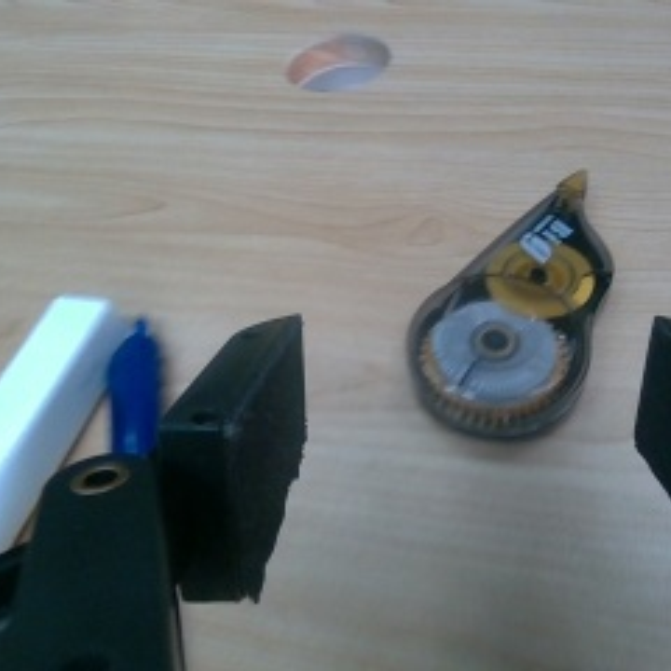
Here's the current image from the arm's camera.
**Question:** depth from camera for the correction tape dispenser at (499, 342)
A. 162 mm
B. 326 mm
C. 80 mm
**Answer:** A

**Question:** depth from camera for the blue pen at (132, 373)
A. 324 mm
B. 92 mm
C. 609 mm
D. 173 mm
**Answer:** D

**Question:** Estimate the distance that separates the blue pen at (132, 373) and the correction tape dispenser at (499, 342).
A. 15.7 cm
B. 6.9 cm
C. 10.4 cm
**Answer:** C

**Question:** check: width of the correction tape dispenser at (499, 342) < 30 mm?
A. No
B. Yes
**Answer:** A

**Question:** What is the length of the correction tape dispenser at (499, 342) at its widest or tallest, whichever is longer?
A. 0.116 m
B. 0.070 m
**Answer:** B

